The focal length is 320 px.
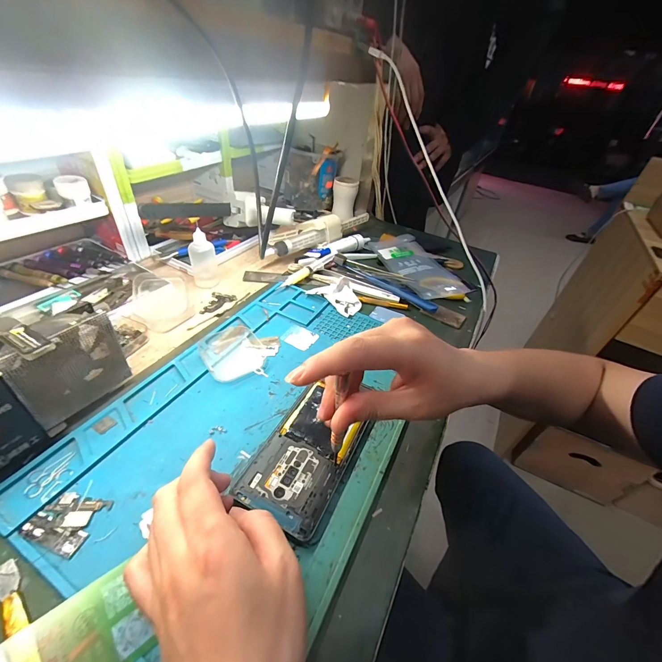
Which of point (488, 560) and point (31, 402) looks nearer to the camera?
point (31, 402)

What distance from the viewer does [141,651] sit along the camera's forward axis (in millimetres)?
181

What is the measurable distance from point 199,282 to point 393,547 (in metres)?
0.405

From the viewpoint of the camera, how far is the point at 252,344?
374 mm

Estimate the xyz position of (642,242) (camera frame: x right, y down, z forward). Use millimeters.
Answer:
(704, -199, 714)

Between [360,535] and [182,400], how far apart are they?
203 millimetres

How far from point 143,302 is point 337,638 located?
0.396 m

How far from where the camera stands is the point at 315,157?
613 millimetres

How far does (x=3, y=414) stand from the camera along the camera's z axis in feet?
0.739

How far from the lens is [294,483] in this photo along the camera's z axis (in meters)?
0.252

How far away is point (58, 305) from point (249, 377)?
26.8 cm

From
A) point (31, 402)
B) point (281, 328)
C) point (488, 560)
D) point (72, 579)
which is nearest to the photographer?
point (72, 579)

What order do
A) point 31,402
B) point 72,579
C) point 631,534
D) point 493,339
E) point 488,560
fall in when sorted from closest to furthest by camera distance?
point 72,579, point 31,402, point 488,560, point 631,534, point 493,339

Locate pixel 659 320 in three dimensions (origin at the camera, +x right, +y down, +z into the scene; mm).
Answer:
(646, -22, 622)

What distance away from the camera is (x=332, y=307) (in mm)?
449

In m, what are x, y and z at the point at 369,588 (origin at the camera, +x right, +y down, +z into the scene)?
(0.026, 0.176, 0.217)

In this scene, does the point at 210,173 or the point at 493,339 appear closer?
the point at 210,173

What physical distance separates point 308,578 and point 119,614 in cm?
11.5

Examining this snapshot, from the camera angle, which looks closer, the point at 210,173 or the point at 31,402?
the point at 31,402

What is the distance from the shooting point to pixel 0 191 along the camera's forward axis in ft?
1.232

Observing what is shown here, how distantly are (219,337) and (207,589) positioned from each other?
26.2cm

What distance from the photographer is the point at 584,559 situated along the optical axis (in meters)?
0.452

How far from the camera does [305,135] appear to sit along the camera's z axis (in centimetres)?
67.8
